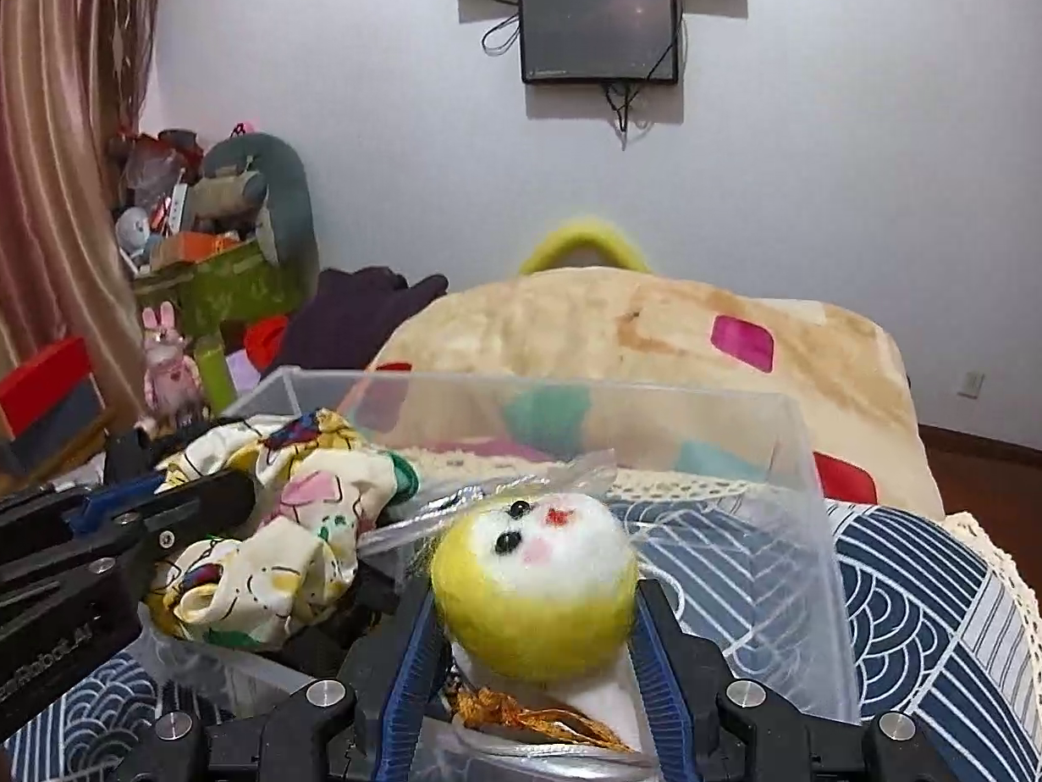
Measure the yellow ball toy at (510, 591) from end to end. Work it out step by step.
Actual size ≈ 4.3 cm
Edge pixels: (434, 596), (636, 583)
Apparent size = √((636 - 434)² + (596 - 583)²) = 202 px
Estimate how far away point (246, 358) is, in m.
1.033
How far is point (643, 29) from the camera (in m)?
0.909
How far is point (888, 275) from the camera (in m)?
1.151
